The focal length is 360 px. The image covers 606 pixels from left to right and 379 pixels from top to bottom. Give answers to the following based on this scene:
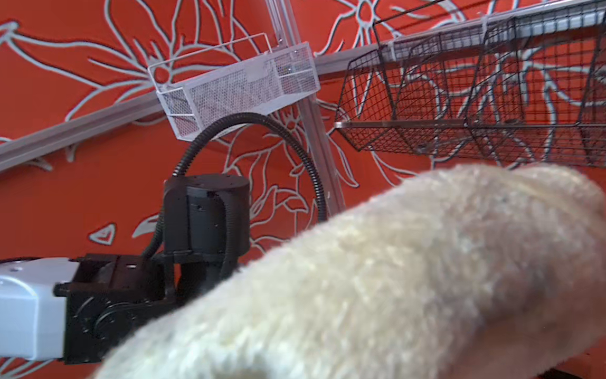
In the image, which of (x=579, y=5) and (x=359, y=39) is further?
(x=359, y=39)

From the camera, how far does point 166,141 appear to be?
28.22 inches

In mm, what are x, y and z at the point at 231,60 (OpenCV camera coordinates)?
(-142, -246, 779)

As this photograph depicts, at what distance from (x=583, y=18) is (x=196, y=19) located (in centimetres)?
63.6

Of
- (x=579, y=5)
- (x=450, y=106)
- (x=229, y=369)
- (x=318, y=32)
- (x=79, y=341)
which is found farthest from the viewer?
(x=318, y=32)

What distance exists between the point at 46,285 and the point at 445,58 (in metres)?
0.553

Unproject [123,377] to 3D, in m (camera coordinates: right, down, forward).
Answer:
(-0.040, 0.040, 0.082)

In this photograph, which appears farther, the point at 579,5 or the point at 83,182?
the point at 83,182

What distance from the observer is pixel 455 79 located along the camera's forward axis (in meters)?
0.555

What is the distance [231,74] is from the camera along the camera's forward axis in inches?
24.24

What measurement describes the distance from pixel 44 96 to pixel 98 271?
0.423 m

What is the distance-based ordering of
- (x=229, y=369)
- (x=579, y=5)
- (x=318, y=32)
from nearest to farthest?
(x=229, y=369), (x=579, y=5), (x=318, y=32)

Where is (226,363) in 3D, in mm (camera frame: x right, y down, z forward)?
(-15, 34, 74)

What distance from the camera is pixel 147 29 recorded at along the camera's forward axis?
27.03 inches

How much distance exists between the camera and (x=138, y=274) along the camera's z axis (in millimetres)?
311

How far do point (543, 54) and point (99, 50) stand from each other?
0.682m

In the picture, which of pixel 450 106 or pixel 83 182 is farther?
pixel 83 182

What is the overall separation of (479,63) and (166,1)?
556 millimetres

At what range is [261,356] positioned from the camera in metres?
0.072

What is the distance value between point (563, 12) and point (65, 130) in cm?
71.2

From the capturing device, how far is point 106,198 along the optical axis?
2.201 ft

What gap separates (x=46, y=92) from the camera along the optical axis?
0.615 meters

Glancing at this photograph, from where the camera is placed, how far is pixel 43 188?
620 mm
